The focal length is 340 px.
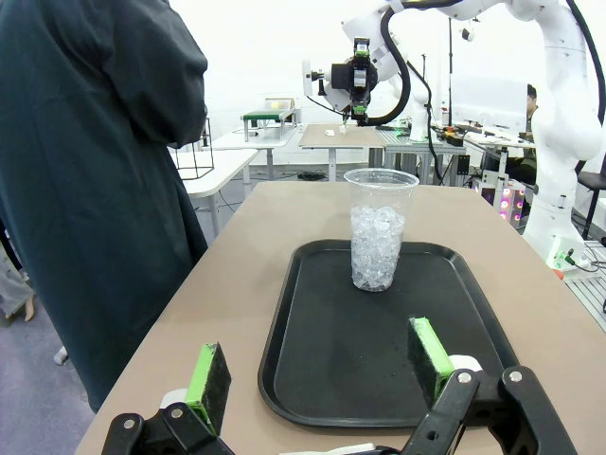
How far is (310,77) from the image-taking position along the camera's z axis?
0.636 m

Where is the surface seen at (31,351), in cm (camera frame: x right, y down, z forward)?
(-142.0, 61.6, 131.0)

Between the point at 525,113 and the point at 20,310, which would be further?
the point at 525,113

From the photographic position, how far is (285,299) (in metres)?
0.421

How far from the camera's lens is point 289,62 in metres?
3.228

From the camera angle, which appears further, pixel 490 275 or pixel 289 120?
pixel 289 120

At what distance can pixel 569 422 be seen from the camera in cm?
22.1

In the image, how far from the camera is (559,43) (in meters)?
0.506

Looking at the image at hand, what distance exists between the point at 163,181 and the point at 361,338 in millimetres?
358

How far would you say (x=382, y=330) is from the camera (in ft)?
1.237

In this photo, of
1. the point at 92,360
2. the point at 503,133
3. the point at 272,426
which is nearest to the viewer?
the point at 272,426

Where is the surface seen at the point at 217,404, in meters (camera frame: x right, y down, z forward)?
(-0.032, 0.063, 0.114)

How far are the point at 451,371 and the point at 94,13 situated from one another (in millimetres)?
476

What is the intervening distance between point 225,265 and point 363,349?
10.28 inches

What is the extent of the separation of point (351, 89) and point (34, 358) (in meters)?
1.836

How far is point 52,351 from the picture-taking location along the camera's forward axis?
4.379 feet

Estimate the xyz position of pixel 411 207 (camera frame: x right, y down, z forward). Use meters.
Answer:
(0.235, -0.057, 0.723)

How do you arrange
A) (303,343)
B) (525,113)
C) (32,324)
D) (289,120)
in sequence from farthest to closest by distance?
(289,120) → (525,113) → (32,324) → (303,343)

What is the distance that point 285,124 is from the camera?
271.7 centimetres

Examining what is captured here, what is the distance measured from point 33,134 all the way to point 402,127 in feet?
8.481

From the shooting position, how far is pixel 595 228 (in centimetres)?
250.3

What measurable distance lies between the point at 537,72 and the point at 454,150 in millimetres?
2224

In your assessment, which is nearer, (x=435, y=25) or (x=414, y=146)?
(x=414, y=146)
